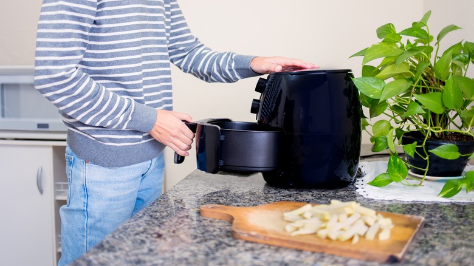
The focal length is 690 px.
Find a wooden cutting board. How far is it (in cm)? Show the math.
Pixel: (277, 236)
Edge pixels: (200, 214), (408, 245)
Size in the image = sqrt((408 - 200)**2 + (245 - 214)**2) = 210 px
True size ~ 42.1 cm
Depth = focal length * true size / size in the image = 690 * 42.1 / 210 = 138.3 cm
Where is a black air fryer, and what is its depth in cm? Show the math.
Pixel: (289, 133)
Edge pixels: (174, 158), (360, 115)
Size in the image = sqrt((360 - 174)**2 + (158 - 115)**2) = 191 px
True size ~ 46.5 cm
Depth = focal length * true size / size in the image = 690 * 46.5 / 191 = 168.0 cm
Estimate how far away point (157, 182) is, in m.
1.956
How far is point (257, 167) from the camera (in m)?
1.646
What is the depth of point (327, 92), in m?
1.664
